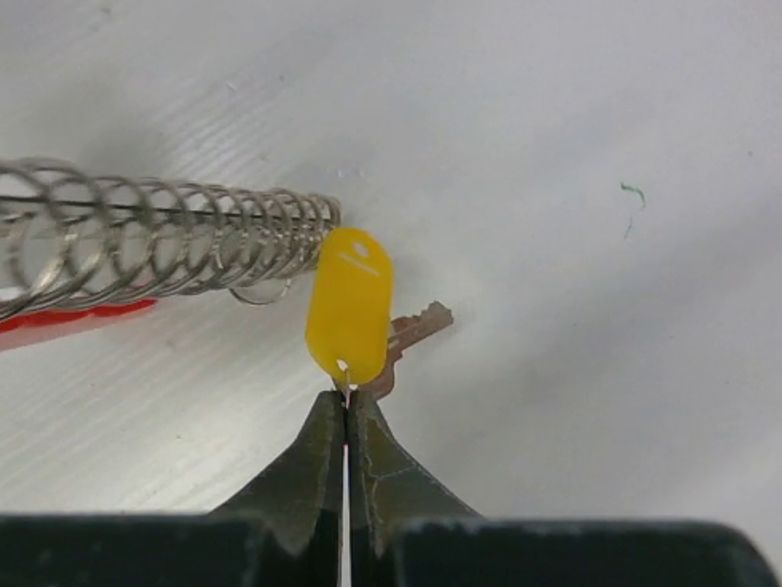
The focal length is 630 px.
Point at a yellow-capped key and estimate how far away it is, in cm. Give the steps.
Position in the image: (350, 305)
Edges: (312, 302), (390, 310)
Size in the image = sqrt((390 - 312)^2 + (310 - 302)^2) = 78 px
Real size: about 1.9 cm
Distance from the camera = focal length * real size / size in the image = 630 * 1.9 / 78 = 15.3 cm
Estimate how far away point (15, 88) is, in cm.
19.3
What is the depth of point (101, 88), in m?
0.194
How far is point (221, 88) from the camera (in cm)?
19.5
